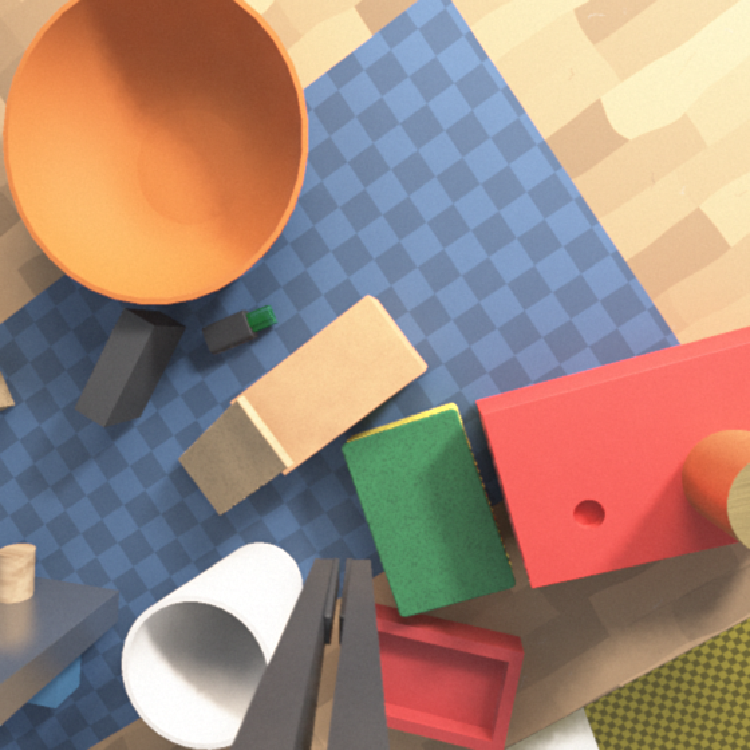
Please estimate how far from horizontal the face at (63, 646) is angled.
~90 degrees
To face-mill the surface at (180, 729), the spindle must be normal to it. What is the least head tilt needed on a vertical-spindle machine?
~82 degrees
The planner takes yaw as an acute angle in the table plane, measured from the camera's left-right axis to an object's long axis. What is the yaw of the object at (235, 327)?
~22 degrees
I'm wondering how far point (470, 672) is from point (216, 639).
~15 centimetres
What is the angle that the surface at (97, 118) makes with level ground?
~41 degrees
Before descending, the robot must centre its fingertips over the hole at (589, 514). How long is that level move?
~10 centimetres
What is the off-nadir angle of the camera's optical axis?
~8 degrees
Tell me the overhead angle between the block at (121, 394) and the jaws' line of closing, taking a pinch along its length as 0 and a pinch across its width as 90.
~62 degrees
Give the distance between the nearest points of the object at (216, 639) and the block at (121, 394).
~10 centimetres
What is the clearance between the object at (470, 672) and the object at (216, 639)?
~3 centimetres
